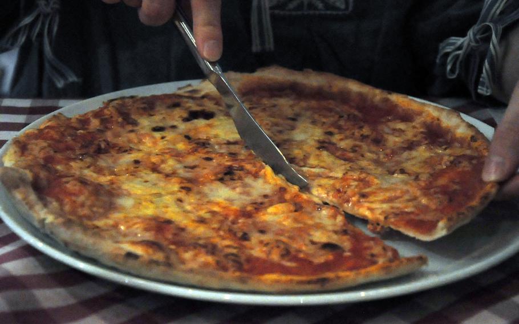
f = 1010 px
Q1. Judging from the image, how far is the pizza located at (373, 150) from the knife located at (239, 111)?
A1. 9.1 cm

